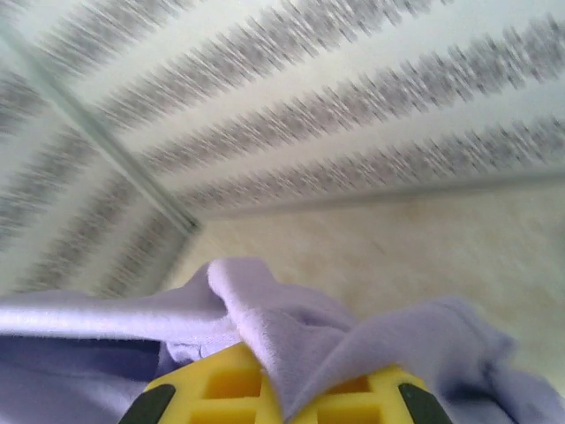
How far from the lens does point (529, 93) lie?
1.446 ft

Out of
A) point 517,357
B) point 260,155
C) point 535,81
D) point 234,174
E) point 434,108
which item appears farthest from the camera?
point 234,174

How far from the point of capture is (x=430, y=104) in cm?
49.7

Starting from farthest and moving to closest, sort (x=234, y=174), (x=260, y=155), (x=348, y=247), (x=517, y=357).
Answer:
(x=234, y=174), (x=260, y=155), (x=348, y=247), (x=517, y=357)

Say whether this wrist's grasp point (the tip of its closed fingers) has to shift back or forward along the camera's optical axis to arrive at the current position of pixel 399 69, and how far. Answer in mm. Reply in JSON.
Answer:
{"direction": "forward", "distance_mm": 381}

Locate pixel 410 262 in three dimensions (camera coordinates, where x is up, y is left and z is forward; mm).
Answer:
(-73, -200, 539)

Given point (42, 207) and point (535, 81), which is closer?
point (535, 81)

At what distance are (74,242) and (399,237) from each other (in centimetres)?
66.3

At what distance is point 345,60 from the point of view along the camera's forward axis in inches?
19.33

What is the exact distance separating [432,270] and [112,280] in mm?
684

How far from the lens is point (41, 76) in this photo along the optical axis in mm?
704

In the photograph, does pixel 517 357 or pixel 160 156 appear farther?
pixel 160 156

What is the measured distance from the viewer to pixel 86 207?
76.6 cm

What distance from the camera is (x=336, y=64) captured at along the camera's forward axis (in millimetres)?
499

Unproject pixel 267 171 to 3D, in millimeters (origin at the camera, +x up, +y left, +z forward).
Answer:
(91, 32, 724)

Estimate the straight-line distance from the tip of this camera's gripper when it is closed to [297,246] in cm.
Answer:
60.4

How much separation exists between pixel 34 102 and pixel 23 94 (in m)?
0.02

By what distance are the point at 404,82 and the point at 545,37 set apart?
0.521 feet

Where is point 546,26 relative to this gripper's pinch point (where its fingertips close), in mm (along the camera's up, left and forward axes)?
(246, -294, 291)

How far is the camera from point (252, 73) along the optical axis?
0.56m

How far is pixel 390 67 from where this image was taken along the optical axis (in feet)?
1.56

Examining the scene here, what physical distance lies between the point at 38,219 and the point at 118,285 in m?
0.23

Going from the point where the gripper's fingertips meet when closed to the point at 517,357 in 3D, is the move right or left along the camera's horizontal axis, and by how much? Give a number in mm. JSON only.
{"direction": "right", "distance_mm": 265}

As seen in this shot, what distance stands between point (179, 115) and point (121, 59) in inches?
5.39

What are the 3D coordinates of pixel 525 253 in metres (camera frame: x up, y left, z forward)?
(-0.050, -0.327, 0.462)

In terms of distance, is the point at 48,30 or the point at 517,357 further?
the point at 48,30

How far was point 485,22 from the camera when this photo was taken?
0.40 meters
